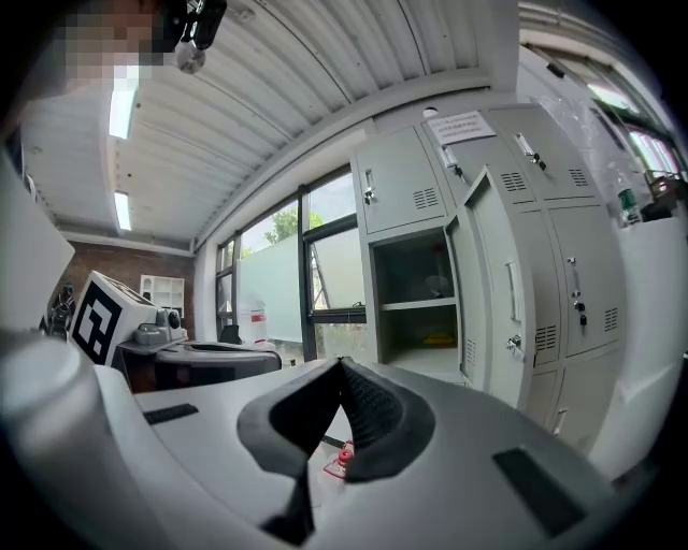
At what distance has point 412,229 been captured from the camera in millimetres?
463

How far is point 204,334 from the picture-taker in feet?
7.89

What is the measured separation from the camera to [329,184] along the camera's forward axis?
5.566 ft

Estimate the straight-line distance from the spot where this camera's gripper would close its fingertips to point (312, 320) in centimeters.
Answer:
147.3

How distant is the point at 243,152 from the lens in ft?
4.54

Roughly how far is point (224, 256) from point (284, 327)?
7.220ft

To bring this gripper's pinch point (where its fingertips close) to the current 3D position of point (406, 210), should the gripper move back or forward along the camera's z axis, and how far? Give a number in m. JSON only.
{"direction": "forward", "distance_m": 0.369}

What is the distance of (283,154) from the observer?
1.44 m

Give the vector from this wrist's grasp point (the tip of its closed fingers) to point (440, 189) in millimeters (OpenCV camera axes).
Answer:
(303, -321, 319)

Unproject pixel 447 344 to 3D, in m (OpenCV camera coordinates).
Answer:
(0.446, 0.296, 0.602)

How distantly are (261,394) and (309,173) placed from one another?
1.99 meters

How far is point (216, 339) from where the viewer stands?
2.57m

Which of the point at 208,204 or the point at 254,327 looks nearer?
the point at 254,327

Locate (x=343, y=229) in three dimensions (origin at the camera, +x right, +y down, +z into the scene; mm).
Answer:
(-9, -435, 1478)

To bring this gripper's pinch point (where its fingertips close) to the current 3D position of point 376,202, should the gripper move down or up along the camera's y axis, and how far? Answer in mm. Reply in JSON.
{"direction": "up", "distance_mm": 309}

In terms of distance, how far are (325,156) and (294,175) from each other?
1.395ft

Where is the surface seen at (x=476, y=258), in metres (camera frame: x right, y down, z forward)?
(0.263, -0.035, 0.270)

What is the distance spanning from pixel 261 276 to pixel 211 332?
1.86m

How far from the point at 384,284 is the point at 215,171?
2393mm

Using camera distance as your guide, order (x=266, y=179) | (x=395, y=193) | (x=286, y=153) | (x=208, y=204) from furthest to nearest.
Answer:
(x=208, y=204)
(x=266, y=179)
(x=286, y=153)
(x=395, y=193)

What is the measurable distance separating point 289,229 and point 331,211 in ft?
1.99

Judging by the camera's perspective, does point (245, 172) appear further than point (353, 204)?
Yes

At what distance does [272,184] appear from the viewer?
1656 millimetres

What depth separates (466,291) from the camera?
0.35 metres

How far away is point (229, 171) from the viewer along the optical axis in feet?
5.19

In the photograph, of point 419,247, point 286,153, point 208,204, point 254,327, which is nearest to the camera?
point 419,247

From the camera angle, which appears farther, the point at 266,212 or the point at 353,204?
the point at 266,212
